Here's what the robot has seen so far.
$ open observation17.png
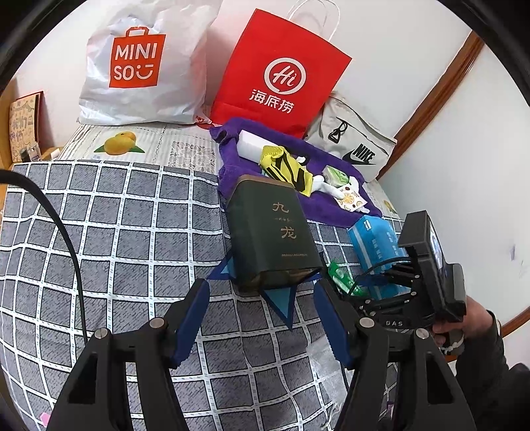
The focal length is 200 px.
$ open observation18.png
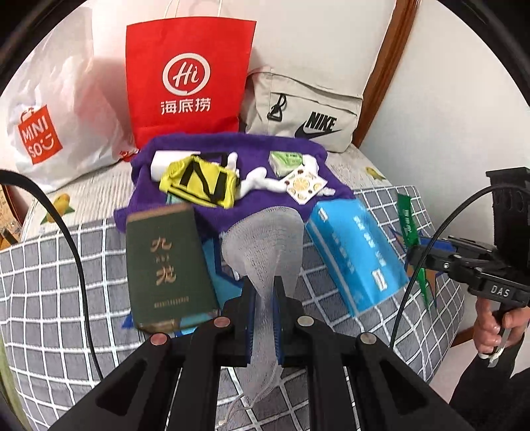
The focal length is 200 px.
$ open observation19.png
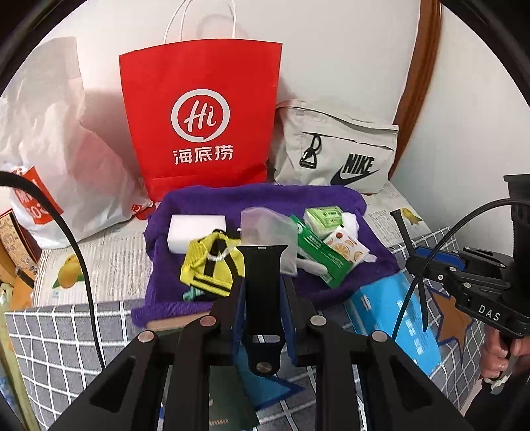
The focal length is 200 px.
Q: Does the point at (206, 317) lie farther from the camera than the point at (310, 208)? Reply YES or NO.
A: NO
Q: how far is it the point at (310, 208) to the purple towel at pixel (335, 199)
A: 5.7 centimeters
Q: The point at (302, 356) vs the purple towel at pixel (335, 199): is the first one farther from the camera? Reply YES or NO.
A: NO
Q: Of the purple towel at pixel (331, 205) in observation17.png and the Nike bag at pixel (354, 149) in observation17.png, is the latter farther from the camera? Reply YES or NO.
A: YES
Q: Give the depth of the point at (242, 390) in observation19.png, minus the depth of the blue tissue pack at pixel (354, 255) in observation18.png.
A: -9.1 centimeters
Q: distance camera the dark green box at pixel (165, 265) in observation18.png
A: 16.3 centimeters
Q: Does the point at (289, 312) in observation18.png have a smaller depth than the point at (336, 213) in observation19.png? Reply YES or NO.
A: YES
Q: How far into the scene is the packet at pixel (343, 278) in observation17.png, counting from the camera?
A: 29.1 centimeters
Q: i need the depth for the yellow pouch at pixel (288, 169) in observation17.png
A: 31.5 centimeters
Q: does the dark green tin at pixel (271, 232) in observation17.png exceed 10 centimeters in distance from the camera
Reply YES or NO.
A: YES
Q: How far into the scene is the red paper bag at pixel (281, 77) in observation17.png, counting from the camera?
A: 31.8 centimeters
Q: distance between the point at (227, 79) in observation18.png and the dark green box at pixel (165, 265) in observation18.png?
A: 33.1 centimeters
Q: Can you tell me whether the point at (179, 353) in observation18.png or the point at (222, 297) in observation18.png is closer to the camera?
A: the point at (179, 353) in observation18.png
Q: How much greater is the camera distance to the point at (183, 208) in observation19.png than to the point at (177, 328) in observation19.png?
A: 15.0 centimeters
